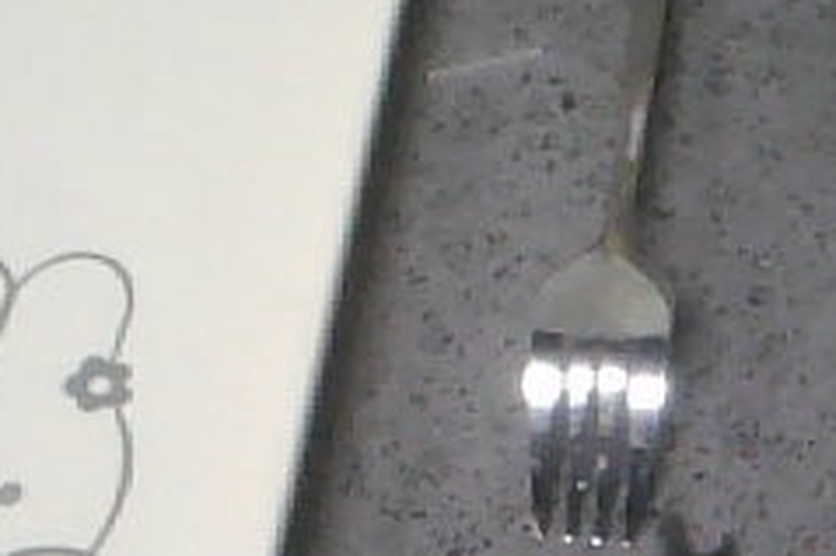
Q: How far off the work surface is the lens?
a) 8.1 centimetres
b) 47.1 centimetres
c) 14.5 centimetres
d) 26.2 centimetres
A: d) 26.2 centimetres
